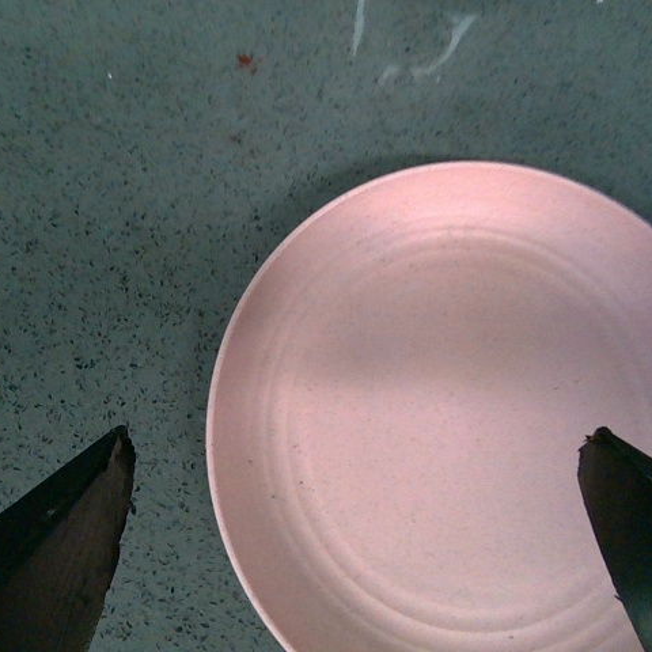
> In this wrist-cam shot, is the pink plate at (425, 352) on the left or the right side of the fingers?
1: left
2: right
2
> What distance along the pointing axis separates the jaws from the pink plate?
1: 2.6 in
2: 4.9 in
2
